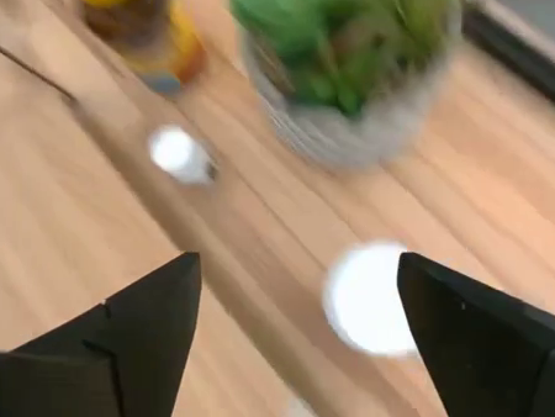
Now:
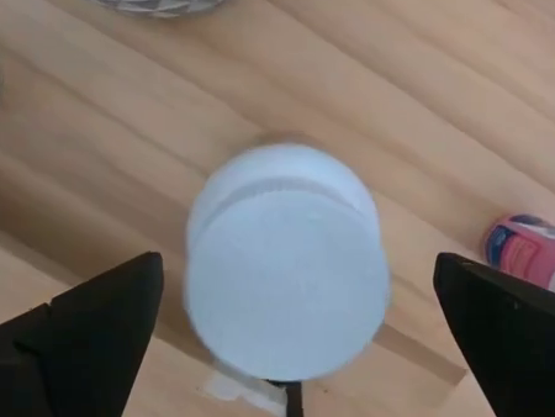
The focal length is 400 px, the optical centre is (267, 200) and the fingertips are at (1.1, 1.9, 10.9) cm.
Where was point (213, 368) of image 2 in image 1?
[295, 393]
